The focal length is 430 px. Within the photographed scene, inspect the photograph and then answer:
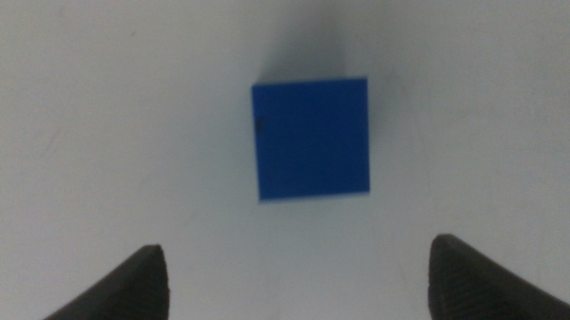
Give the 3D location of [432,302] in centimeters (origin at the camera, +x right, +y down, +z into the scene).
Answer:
(4.1, 3.9, 11.8)

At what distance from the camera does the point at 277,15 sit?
8.78 inches

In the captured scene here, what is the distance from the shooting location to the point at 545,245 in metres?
0.25

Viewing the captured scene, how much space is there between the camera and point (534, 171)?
0.799ft

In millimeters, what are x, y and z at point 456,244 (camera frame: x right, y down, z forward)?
(43, 21, 109)

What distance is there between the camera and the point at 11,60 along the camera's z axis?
21.9 centimetres

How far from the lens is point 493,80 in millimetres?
232

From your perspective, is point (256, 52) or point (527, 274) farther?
point (527, 274)

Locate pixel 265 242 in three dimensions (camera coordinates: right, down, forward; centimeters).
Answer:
(-1.1, 4.7, 24.3)

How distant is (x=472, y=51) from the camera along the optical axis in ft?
0.75

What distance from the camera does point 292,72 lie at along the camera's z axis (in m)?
0.23

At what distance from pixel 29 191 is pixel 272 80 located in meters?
0.14

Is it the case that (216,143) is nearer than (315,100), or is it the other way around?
(315,100)

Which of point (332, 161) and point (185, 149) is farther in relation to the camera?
point (185, 149)

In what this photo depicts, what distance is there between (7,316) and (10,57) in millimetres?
144

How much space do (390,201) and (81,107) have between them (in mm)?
173

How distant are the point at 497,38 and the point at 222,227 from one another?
17.9cm

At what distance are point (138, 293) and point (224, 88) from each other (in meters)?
0.14

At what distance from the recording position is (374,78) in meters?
0.23

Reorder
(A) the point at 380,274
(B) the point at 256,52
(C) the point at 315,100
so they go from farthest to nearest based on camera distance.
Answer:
(A) the point at 380,274
(B) the point at 256,52
(C) the point at 315,100

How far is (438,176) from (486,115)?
0.04m

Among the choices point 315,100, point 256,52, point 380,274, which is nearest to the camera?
point 315,100

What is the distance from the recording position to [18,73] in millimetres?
220
